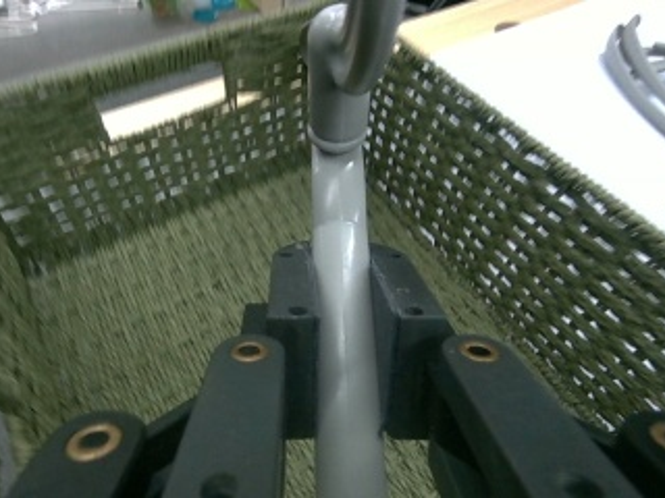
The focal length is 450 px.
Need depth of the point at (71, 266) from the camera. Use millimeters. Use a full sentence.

The depth of the point at (71, 266) is 289 millimeters.

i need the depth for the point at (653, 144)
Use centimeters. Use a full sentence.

From the lens, the point at (653, 144) is about 40.3 centimeters away.

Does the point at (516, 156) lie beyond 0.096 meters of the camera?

yep

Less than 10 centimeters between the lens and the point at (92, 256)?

nope

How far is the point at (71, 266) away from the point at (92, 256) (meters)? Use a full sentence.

Measured in 3D, the distance from the point at (71, 266) to the point at (92, 256) is 0.015 meters.

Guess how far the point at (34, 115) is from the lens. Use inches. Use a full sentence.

The point at (34, 115) sits 8.8 inches from the camera.

